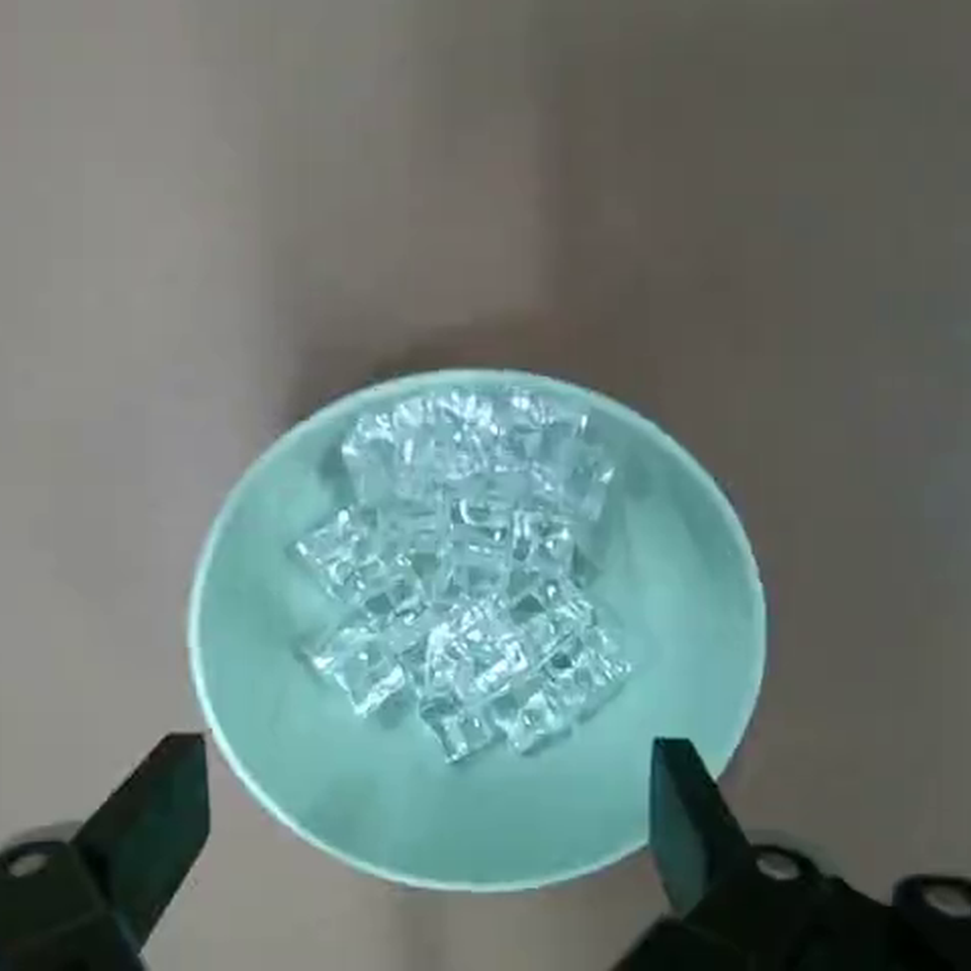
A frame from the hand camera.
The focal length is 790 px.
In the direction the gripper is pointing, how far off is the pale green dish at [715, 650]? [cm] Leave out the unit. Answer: 4.2
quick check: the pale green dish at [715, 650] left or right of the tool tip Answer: right
